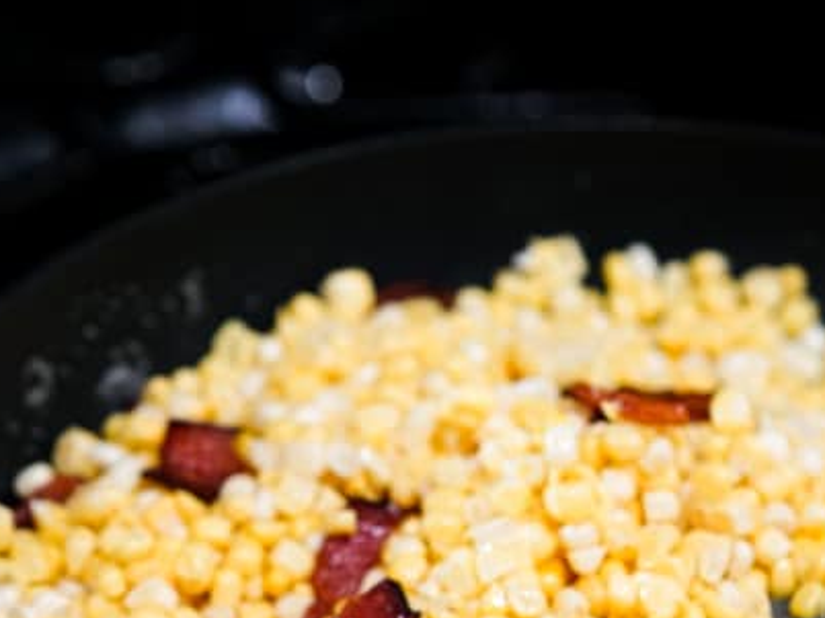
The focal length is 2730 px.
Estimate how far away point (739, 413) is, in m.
0.624
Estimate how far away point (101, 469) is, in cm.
64.2
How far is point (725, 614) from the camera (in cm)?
58.2
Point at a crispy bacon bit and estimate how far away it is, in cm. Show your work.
Location: (641, 403)
Opposite edges: (563, 395), (706, 411)
Apparent span = sqrt((706 - 563)^2 + (411 - 395)^2) = 144 px
Real span ≈ 3.3 cm
Distance from the camera = focal length * real span / apparent span = 2730 * 3.3 / 144 = 62.6 cm
